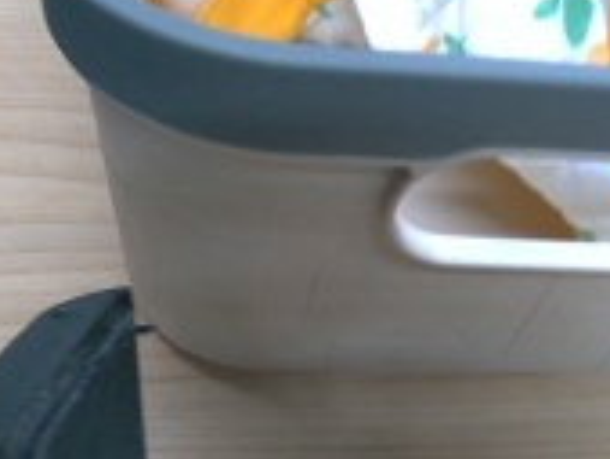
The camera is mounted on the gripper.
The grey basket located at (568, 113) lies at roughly 11 centimeters from the camera.
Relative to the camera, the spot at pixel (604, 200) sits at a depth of 16 centimeters.
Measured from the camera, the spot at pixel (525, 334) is 16 centimeters away.
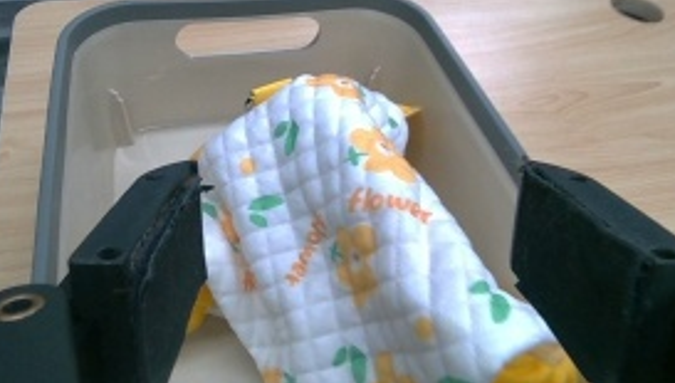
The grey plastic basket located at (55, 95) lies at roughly 22 centimeters from the camera.
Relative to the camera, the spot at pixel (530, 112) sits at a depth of 39 centimeters.
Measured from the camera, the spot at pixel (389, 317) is 18 centimeters away.
